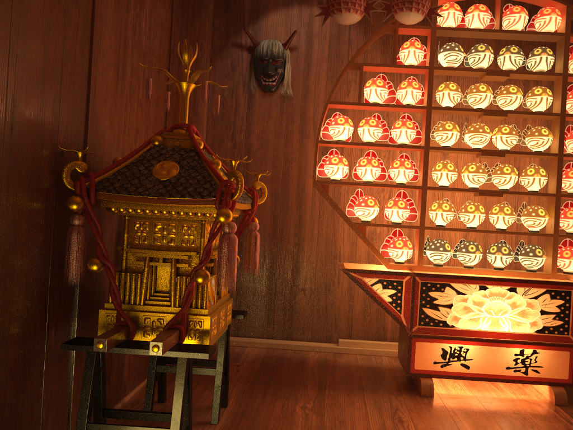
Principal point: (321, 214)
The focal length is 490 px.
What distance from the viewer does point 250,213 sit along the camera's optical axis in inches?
82.0

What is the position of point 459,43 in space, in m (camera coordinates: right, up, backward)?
(0.94, 1.16, -3.34)

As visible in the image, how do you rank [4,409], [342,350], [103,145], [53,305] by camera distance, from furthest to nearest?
1. [342,350]
2. [103,145]
3. [53,305]
4. [4,409]

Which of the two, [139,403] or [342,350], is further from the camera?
[342,350]

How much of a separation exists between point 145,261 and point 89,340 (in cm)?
30

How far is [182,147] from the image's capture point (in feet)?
5.94

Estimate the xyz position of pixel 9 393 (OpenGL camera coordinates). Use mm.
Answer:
(-890, -511, -1414)

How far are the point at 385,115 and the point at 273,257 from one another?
1228mm

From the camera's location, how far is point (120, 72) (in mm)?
2006

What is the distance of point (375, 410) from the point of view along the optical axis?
230 cm

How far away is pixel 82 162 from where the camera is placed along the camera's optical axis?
63.7 inches

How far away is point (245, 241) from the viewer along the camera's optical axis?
2094 millimetres

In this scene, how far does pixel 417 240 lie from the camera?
9.10ft

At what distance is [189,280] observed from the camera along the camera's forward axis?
1.69 m

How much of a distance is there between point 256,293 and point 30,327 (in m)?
1.93

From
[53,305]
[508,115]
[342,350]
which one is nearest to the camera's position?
[53,305]

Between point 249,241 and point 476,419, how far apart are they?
4.33ft

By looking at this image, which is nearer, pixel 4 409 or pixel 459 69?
pixel 4 409

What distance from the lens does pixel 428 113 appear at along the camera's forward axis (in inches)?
107

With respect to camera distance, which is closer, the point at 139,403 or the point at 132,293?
the point at 132,293

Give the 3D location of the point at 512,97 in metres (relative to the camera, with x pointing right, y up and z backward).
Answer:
(1.04, 0.64, -2.70)

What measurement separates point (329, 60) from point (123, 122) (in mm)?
1706

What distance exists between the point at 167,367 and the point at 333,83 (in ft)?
6.97
